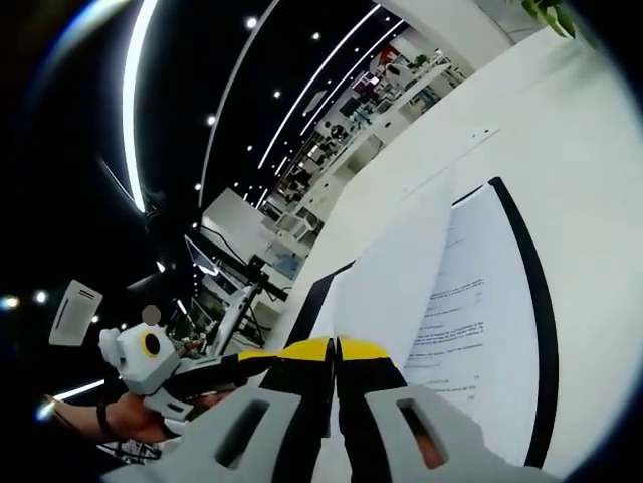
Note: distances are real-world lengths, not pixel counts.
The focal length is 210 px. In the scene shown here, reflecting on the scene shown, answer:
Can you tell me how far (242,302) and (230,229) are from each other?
13.925 ft

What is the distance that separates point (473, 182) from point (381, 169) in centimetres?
51.7

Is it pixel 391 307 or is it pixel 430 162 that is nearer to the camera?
pixel 391 307

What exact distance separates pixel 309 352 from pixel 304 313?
1.340 ft

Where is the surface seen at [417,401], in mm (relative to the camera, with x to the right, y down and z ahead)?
(29, 51, 52)

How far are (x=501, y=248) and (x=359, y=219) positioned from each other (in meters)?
0.446

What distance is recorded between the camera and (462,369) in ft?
0.386

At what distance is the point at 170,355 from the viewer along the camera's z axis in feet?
0.539

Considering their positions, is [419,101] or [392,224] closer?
[392,224]

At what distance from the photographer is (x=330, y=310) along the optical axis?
0.387 metres

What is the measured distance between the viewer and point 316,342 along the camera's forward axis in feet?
0.326

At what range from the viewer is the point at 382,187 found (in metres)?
0.594

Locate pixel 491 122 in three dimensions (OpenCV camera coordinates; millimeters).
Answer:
(318, -243, 270)

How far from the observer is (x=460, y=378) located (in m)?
0.113

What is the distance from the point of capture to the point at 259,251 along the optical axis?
4.344 metres

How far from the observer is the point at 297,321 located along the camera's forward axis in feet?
1.587

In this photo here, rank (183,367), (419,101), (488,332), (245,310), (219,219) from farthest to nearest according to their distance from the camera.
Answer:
(219,219)
(419,101)
(245,310)
(183,367)
(488,332)

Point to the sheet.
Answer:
[392, 273]
